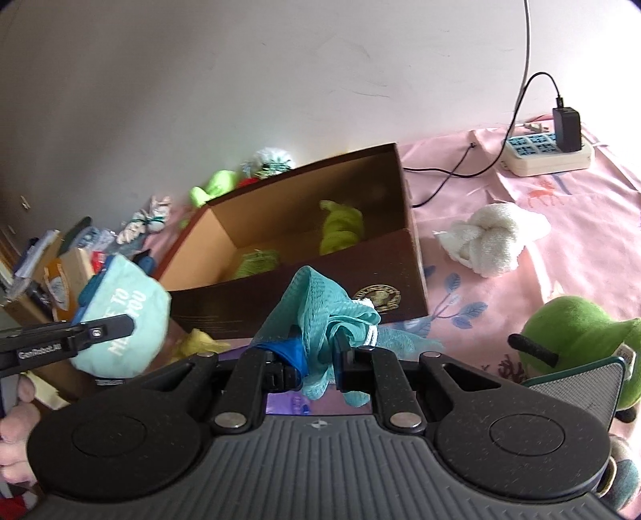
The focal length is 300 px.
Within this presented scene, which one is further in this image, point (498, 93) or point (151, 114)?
point (151, 114)

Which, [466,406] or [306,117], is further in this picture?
[306,117]

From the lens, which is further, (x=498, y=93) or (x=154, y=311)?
(x=498, y=93)

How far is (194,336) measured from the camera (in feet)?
1.026

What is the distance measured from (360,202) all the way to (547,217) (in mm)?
271

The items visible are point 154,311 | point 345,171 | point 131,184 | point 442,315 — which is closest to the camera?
point 154,311

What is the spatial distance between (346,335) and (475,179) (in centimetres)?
40.6

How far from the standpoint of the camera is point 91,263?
0.679 m

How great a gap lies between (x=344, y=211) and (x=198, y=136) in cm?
51.4

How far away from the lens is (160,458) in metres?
0.040

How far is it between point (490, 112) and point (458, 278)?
45.3 centimetres

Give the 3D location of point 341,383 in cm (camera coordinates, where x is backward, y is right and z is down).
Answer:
(-9.5, 0.7, 4.1)

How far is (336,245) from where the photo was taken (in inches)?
14.01

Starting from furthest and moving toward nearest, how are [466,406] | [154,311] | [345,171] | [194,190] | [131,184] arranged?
[131,184], [194,190], [345,171], [154,311], [466,406]

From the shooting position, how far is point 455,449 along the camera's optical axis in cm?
4.5

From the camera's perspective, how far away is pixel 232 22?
18.32 inches

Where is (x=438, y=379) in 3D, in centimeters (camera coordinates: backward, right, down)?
(-7.2, 3.1, 3.2)

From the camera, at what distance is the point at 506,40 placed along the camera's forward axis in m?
0.392

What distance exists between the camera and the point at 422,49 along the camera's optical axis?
0.458 meters

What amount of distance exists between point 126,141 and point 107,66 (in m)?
0.248

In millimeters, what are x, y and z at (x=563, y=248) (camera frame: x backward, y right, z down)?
(-263, 281, -15)

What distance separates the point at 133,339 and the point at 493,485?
0.252 m

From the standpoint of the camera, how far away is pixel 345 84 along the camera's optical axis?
54.3cm
